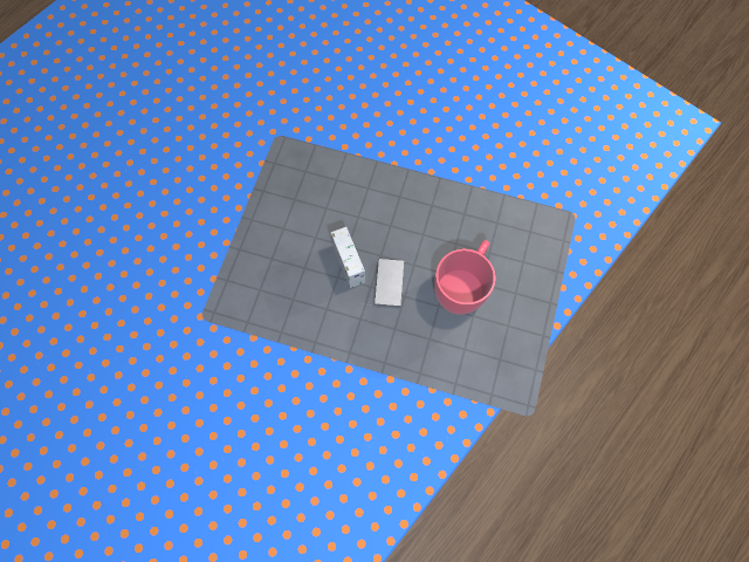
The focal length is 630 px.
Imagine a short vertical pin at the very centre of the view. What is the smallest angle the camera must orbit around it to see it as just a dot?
20 degrees
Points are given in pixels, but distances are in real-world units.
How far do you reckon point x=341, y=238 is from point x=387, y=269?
7.8 centimetres
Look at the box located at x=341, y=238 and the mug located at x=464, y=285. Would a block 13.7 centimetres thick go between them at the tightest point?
no
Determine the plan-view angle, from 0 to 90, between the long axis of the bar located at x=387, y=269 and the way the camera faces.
5 degrees
